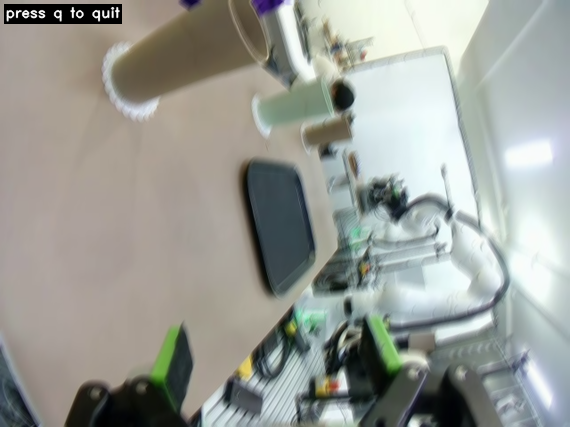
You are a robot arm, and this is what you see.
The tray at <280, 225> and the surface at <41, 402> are 58 cm apart.
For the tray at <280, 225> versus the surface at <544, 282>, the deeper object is the surface at <544, 282>.
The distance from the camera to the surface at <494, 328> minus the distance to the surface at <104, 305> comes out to 261 cm.
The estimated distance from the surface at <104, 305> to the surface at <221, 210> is 26 cm.
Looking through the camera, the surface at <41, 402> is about 16 cm away.
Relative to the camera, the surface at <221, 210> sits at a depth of 48 cm.
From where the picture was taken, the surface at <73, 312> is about 21 cm away.
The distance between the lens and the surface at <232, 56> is 26 cm.
